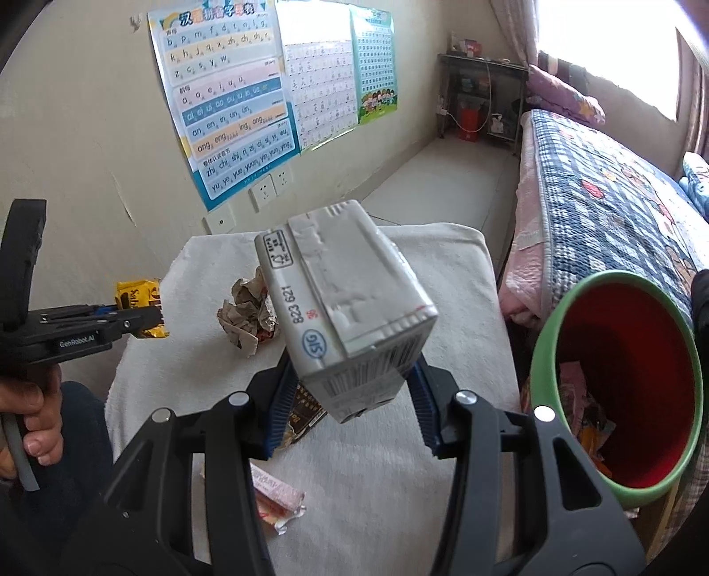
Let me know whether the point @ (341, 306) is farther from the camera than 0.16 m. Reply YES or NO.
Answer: NO
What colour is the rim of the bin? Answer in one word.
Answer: Green
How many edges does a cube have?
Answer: Twelve edges
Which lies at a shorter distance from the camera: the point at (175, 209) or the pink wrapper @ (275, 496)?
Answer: pink wrapper @ (275, 496)
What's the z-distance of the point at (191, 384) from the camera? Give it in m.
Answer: 0.27
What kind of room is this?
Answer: It looks like a bedroom, with a bed near a bright window.
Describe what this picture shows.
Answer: A black gripper holds a white box over a cloth-covered table scattered with wrappers, while a hand-held gripper on the left holds a small yellow packet, with a bin and a bed on the right.
